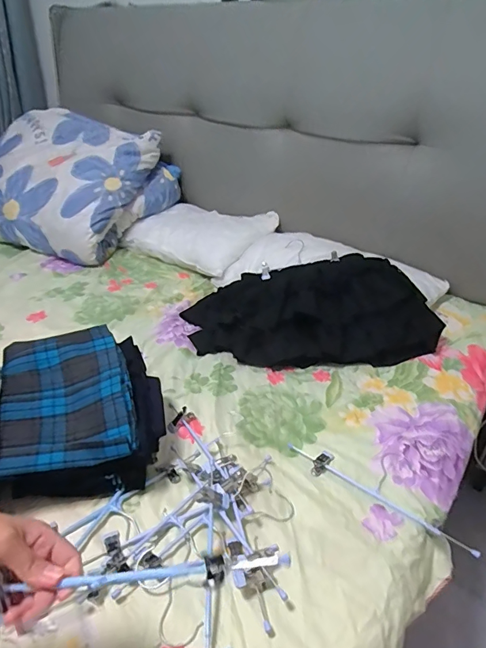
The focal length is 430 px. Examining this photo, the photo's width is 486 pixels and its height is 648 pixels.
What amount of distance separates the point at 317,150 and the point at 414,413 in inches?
30.99

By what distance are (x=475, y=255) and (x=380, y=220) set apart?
0.249 metres

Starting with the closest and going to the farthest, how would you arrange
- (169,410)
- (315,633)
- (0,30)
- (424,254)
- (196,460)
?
(315,633), (196,460), (169,410), (424,254), (0,30)

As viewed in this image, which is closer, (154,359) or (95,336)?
(95,336)

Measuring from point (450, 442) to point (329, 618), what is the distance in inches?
14.52

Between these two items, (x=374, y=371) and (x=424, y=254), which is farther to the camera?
(x=424, y=254)

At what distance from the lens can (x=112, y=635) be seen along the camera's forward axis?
0.496 m

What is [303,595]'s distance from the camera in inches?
20.95

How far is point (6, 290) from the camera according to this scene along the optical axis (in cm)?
119.4

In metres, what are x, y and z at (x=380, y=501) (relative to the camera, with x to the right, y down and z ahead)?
(0.204, 0.264, 0.639)

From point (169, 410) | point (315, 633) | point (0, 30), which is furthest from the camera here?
point (0, 30)

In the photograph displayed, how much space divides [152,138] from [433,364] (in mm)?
1012

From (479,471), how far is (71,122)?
5.181 feet

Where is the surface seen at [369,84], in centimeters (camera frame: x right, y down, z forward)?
(37.4, -70.6, 126.4)

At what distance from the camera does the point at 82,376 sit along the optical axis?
69.7cm

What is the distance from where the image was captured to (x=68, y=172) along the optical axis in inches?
50.22

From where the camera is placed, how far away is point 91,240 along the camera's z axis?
47.87 inches

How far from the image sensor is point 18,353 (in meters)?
0.726

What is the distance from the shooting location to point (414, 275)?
1.046 meters

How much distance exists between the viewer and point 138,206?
1.313 meters

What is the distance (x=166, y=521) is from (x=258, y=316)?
477 millimetres

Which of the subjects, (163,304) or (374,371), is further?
(163,304)

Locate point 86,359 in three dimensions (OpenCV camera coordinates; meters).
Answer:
(-0.264, 0.061, 0.723)
